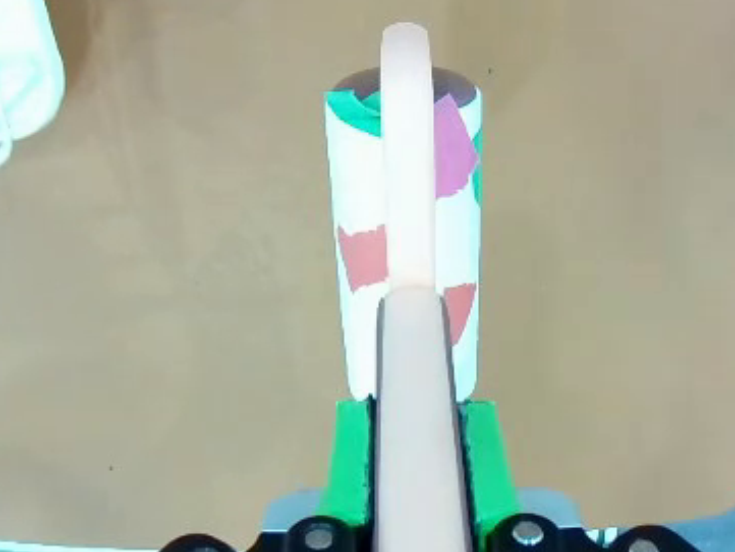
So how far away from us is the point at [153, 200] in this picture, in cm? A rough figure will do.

40cm

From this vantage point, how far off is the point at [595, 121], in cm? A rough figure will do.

36cm

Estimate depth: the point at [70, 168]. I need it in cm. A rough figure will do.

40cm

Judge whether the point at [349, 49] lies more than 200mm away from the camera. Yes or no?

Yes

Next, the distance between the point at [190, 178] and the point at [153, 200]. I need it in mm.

26mm

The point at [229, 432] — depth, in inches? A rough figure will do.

18in

